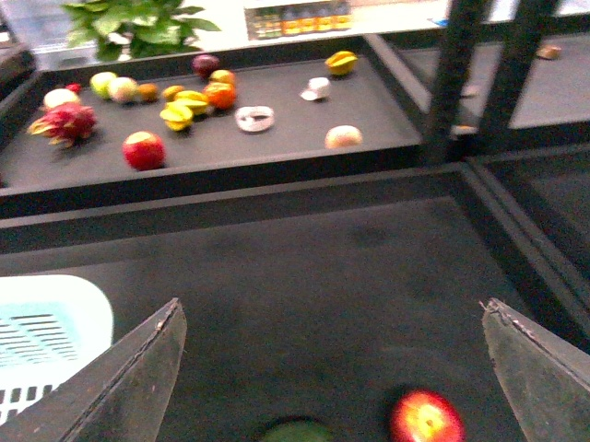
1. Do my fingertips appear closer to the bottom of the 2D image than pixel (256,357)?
No.
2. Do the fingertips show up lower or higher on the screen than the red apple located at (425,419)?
Higher.
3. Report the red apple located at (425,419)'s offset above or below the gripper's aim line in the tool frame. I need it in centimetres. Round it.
31 cm down.
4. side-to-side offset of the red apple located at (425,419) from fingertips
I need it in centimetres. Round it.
13 cm right.
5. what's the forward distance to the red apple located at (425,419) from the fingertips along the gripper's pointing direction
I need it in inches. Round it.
6 in.
